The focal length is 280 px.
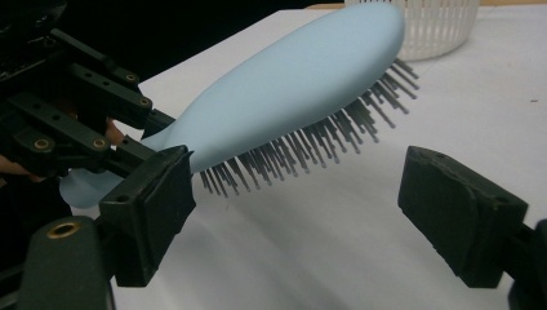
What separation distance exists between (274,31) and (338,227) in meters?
0.424

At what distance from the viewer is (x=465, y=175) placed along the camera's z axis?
0.247ft

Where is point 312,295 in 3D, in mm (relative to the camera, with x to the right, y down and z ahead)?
(20, 70, 140)

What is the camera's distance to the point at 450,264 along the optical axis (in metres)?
0.074

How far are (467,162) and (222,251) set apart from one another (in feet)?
0.538

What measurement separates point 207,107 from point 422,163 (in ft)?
0.283

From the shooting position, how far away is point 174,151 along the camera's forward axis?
90 millimetres

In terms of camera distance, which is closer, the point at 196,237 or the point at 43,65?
the point at 43,65

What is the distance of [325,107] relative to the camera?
0.098m

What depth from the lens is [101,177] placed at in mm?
161

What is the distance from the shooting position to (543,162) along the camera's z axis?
162 millimetres

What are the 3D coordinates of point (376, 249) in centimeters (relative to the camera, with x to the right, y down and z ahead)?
(5.5, 5.1, 14.9)

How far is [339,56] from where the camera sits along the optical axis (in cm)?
9.6

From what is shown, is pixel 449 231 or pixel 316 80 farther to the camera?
pixel 316 80

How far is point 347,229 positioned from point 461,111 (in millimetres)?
136

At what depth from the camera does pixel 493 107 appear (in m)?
0.207

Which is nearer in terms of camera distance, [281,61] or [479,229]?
[479,229]

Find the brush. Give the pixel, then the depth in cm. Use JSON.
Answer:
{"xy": [290, 84], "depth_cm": 10.1}
